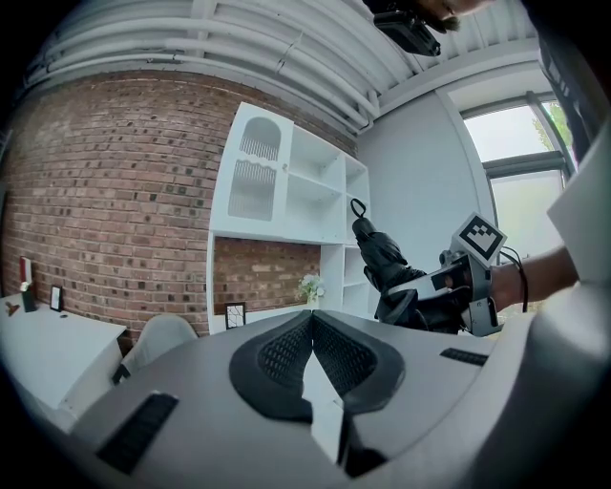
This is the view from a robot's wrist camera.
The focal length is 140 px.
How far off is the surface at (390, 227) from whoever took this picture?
About 46.0 in
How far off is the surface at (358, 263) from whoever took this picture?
About 42.2 in
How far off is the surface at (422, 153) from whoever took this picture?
About 36.3 in
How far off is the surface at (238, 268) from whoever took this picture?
About 31.0 in
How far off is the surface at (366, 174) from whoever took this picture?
About 41.7 in
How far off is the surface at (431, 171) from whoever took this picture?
About 34.7 in
